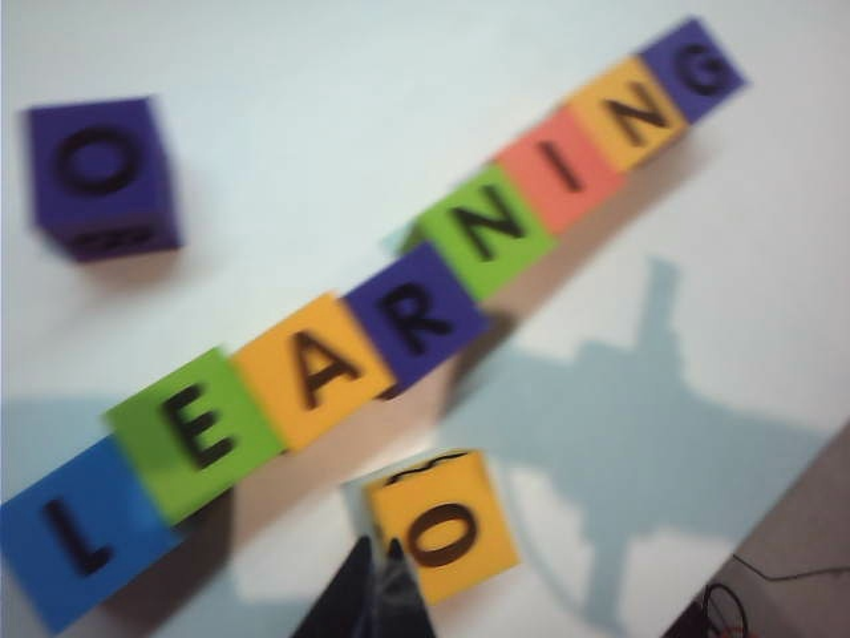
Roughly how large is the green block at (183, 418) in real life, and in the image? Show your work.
Actual span ≈ 4.9 cm
Edge pixels: (159, 381), (228, 488)
Span in the image = sqrt((228 - 159)^2 + (488 - 381)^2) = 127 px
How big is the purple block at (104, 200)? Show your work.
Actual span ≈ 7.0 cm
Edge pixels: (94, 102), (111, 257)
Span in the image = sqrt((111 - 94)^2 + (257 - 102)^2) = 156 px
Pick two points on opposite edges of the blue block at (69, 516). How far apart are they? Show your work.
Actual span ≈ 4.9 cm
Edge pixels: (43, 478), (118, 588)
Span in the image = sqrt((118 - 43)^2 + (588 - 478)^2) = 133 px
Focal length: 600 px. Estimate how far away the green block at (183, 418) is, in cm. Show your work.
Depth = focal length * actual span / span in the image = 600 * 4.9 / 127 = 23.1 cm
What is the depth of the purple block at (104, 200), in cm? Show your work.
Depth = focal length * actual span / span in the image = 600 * 7.0 / 156 = 26.9 cm
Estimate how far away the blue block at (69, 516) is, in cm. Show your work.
Depth = focal length * actual span / span in the image = 600 * 4.9 / 133 = 22.1 cm
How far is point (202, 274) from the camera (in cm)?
30.1
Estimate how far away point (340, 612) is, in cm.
7.9
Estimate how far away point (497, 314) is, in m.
0.327
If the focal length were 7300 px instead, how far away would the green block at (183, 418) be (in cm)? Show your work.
Depth = focal length * actual span / span in the image = 7300 * 4.9 / 127 = 281.7 cm
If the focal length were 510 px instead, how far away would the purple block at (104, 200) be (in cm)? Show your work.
Depth = focal length * actual span / span in the image = 510 * 7.0 / 156 = 22.9 cm
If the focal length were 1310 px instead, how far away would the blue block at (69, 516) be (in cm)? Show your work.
Depth = focal length * actual span / span in the image = 1310 * 4.9 / 133 = 48.3 cm
